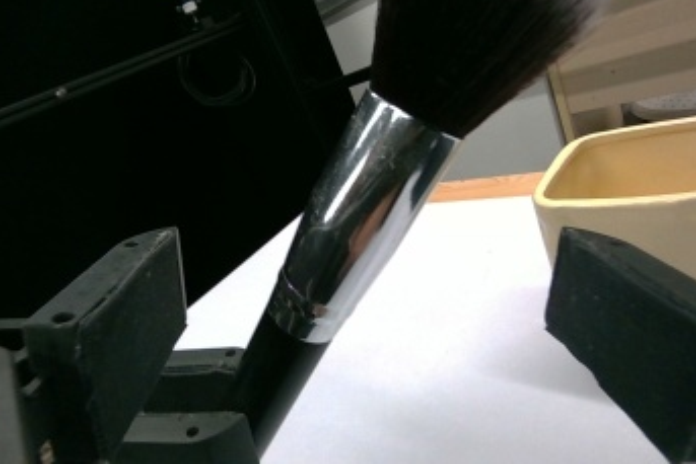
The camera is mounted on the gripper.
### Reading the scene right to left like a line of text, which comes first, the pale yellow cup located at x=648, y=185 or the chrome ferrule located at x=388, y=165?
the pale yellow cup

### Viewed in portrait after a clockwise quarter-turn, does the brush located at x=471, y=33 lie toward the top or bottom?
bottom

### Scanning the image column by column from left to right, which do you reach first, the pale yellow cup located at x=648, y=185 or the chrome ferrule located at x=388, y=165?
the chrome ferrule

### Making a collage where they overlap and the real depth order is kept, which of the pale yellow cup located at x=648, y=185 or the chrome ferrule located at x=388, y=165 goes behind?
the pale yellow cup

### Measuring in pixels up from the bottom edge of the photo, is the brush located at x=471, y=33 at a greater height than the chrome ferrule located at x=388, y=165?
yes

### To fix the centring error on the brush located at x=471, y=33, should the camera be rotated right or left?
right

